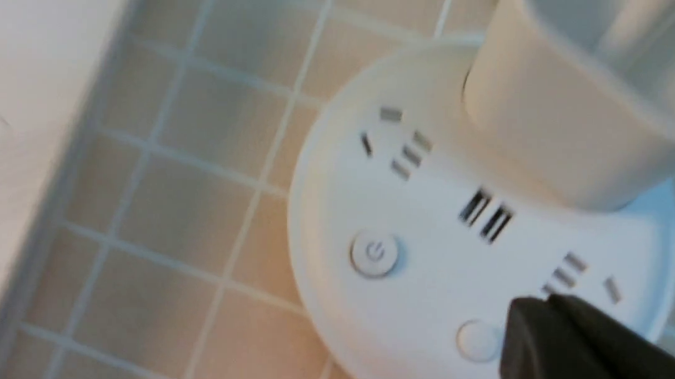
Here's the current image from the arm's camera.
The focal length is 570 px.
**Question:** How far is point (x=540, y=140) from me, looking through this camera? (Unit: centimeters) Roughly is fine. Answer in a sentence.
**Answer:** Relative to the camera, point (x=540, y=140) sits at a depth of 16 cm.

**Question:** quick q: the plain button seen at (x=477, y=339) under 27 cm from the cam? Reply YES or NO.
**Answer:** YES.

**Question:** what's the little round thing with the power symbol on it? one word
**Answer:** button

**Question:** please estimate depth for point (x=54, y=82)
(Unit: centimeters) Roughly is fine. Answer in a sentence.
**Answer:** In this image, the depth of point (x=54, y=82) is roughly 19 cm.

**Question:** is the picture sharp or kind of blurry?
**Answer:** kind of blurry

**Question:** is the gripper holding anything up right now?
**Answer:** no, doesn't look like it

